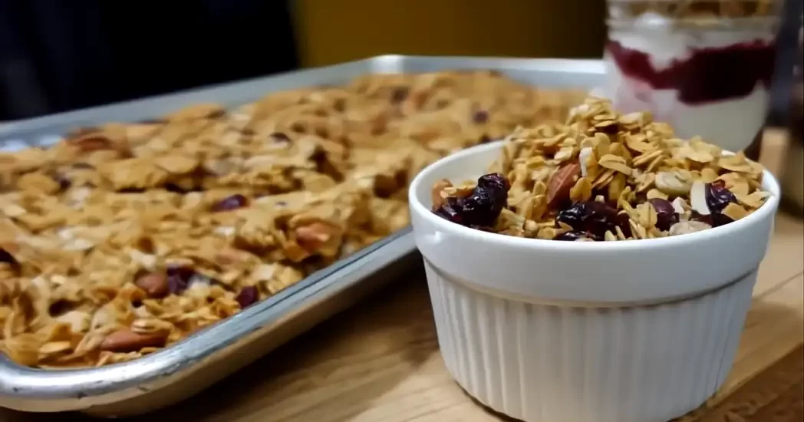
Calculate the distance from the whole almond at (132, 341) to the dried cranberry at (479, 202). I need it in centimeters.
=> The distance separating the whole almond at (132, 341) and the dried cranberry at (479, 202) is roughly 10.9 cm.
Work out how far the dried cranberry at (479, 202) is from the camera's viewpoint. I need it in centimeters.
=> Judging by eye, the dried cranberry at (479, 202) is 31.1 cm from the camera.
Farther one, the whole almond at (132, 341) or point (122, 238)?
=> Seen from the camera, of the whole almond at (132, 341) and point (122, 238) the further one is point (122, 238).
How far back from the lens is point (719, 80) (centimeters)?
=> Seen from the camera, point (719, 80) lies at a depth of 41.3 cm.
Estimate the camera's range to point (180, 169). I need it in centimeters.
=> In this image, the depth of point (180, 169) is roughly 43.1 cm.
